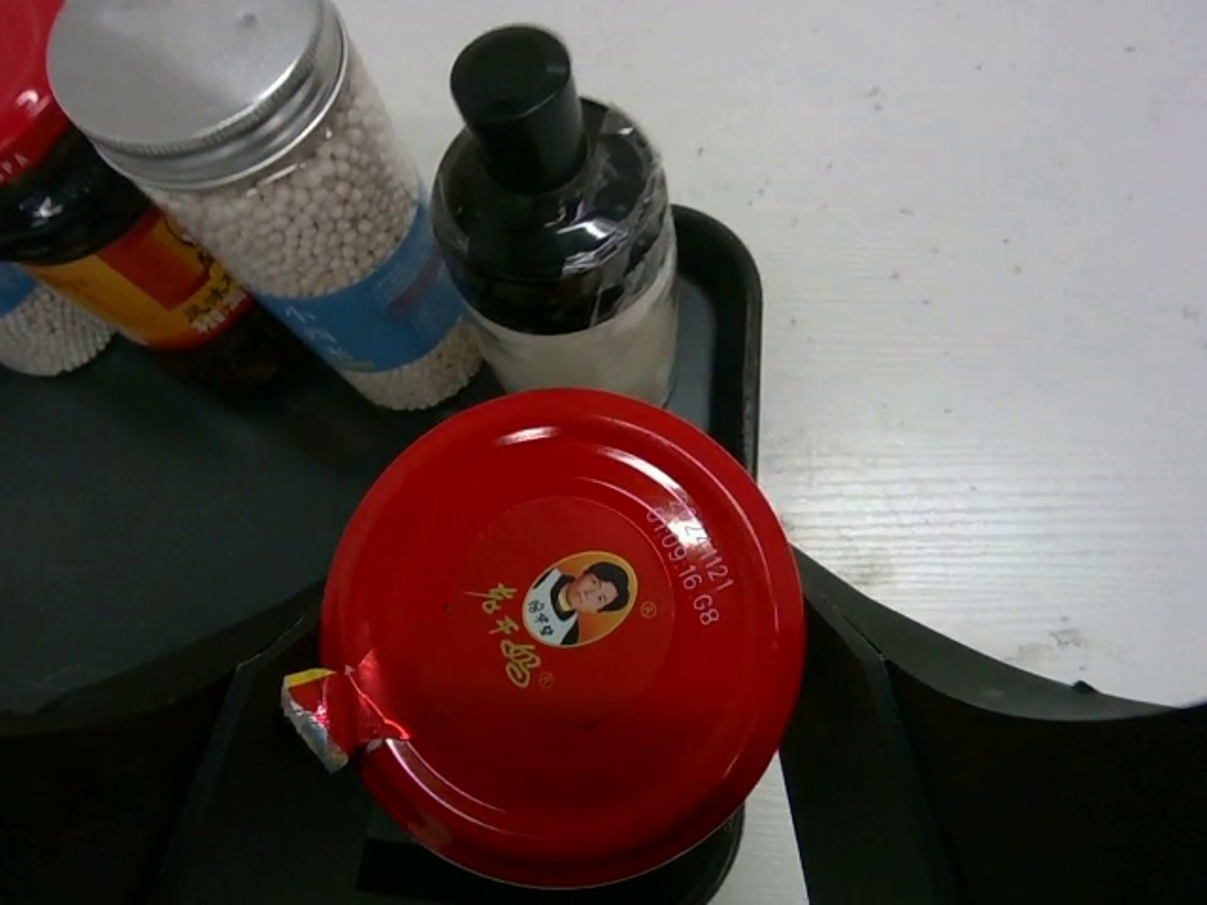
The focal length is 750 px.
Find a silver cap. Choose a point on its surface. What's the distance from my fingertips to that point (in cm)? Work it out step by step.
Where the fingertips would meet: pixel (581, 555), depth ≈ 14.9 cm
Silver cap: pixel (191, 93), depth ≈ 14.3 cm
Ahead = object depth - fingertip depth = 14.3 - 14.9 = -0.6 cm
Right of the fingertips ≈ -7.6 cm
Down from the fingertips ≈ -9.1 cm
Straight-line distance = √(ahead² + right² + down²) = √((-0.6)² + (-7.6)² + (-9.1)²) = 11.9 cm
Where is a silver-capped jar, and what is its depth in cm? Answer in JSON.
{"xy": [240, 108], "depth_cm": 14.2}
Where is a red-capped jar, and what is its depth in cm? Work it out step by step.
Position in the image: (562, 608)
Edge pixels: (338, 552), (785, 724)
Span in the image = √((785 - 338)² + (724 - 552)²) = 479 px
Actual span ≈ 6.4 cm
Depth = focal length · actual span / span in the image = 750 · 6.4 / 479 = 10.0 cm
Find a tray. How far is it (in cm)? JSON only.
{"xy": [170, 510], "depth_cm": 27.9}
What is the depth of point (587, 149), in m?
0.169
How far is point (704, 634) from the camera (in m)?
0.095
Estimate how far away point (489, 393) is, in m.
0.282
